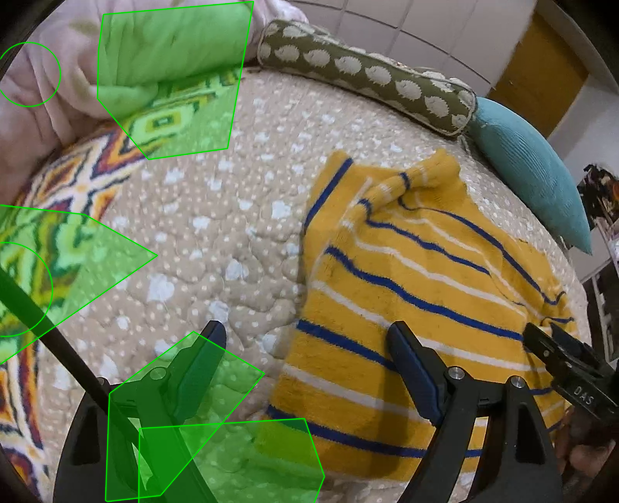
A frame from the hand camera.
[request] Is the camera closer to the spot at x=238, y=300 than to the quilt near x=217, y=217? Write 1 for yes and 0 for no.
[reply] 1
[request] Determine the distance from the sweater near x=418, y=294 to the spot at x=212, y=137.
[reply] 221 millimeters
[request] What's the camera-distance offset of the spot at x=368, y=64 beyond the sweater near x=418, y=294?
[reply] 151 millimeters
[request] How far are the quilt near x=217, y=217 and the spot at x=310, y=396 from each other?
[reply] 124 millimeters
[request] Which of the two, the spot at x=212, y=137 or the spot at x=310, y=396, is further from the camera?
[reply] the spot at x=212, y=137
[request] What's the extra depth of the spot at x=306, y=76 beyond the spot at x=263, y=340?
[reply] 217 millimeters
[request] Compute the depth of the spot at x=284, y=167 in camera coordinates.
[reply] 195 millimeters
